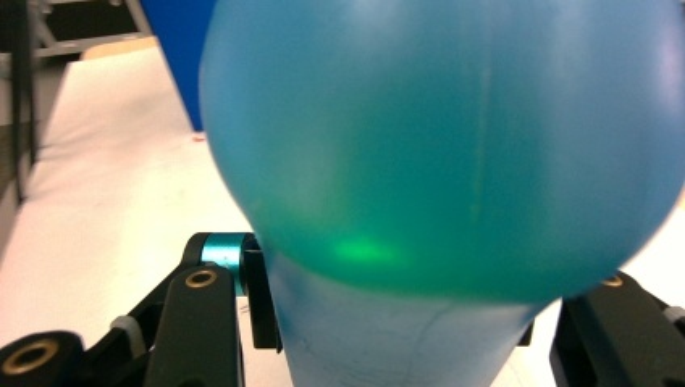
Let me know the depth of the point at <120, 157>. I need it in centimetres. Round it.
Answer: roughly 33 centimetres
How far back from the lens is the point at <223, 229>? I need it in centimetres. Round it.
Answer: roughly 27 centimetres
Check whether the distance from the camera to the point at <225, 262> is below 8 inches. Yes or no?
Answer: yes
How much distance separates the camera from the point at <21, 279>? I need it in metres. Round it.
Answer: roughly 0.24 metres
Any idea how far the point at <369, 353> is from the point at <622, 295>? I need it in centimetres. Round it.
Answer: roughly 5 centimetres
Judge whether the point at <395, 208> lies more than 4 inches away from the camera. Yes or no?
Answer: no
